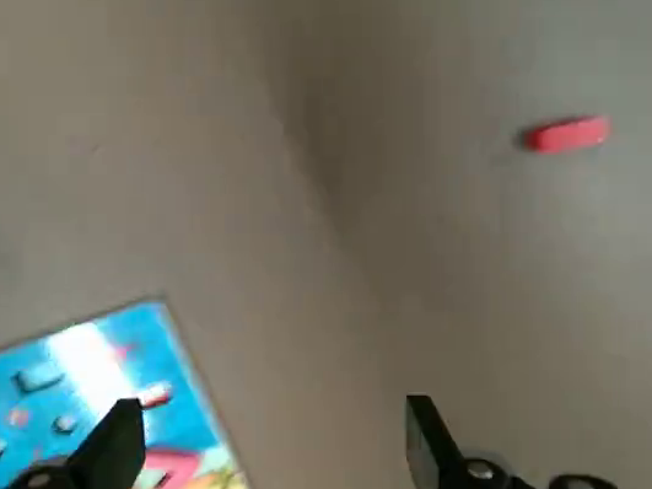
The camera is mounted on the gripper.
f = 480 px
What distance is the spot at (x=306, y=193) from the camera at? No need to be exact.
Depth: 25 centimetres.
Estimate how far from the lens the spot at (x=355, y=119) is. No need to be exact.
Approximately 24 centimetres.
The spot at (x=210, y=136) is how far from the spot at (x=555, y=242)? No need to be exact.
Roughly 19 centimetres in a straight line.
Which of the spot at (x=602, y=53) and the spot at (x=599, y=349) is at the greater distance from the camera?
It's the spot at (x=599, y=349).
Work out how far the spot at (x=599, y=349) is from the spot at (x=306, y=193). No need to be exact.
About 19 centimetres, straight-line.
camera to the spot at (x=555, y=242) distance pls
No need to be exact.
That's 26 centimetres.
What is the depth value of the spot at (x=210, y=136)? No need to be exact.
Close to 24 centimetres.
